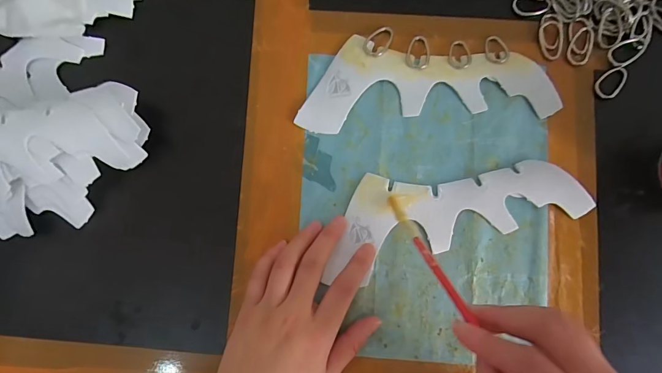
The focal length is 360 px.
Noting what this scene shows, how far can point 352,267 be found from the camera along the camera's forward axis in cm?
27.4

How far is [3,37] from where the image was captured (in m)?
0.314

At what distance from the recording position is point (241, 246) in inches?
11.70

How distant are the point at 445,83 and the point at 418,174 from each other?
84 mm

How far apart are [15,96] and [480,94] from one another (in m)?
0.400

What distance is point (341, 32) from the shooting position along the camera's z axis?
325mm

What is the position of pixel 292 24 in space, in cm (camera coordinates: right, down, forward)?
(-3.4, -14.5, 32.4)

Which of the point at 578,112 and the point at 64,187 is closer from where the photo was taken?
the point at 64,187

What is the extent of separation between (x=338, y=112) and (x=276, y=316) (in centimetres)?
17.1

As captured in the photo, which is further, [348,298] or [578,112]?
[578,112]

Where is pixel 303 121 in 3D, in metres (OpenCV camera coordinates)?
(-0.024, -0.055, 0.309)

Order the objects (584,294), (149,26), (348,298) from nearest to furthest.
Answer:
(348,298) → (584,294) → (149,26)

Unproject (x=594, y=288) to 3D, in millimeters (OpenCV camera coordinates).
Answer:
(214, 82, 293)

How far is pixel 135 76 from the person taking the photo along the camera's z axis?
0.321 m

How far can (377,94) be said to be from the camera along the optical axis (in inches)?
12.31

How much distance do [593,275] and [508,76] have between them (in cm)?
17.9

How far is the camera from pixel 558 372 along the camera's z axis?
18.1 centimetres

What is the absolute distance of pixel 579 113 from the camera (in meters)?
0.313

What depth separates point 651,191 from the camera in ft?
0.997

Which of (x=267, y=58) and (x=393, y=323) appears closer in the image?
(x=393, y=323)

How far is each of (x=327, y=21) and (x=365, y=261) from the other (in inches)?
8.40

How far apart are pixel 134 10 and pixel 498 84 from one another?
327mm

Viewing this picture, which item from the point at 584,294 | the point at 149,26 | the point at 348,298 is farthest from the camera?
the point at 149,26
